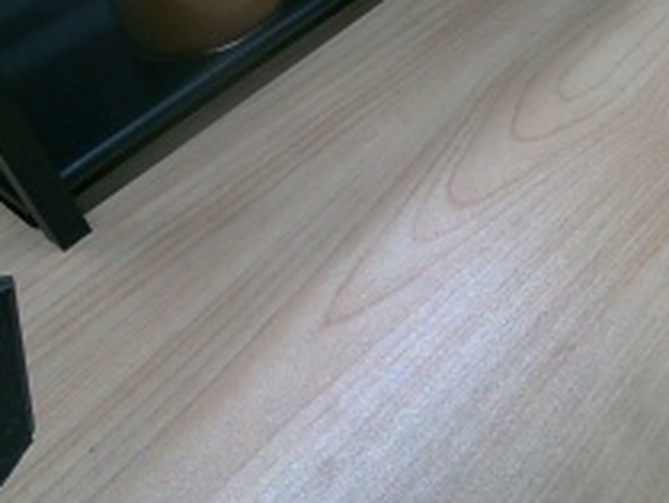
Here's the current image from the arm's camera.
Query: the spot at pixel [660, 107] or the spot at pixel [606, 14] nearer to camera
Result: the spot at pixel [660, 107]
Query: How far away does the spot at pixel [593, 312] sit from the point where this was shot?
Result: approximately 5.1 inches
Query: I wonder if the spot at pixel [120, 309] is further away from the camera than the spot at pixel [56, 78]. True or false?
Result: false
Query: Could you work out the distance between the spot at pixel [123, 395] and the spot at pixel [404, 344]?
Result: approximately 2.2 inches
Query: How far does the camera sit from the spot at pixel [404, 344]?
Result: approximately 5.1 inches
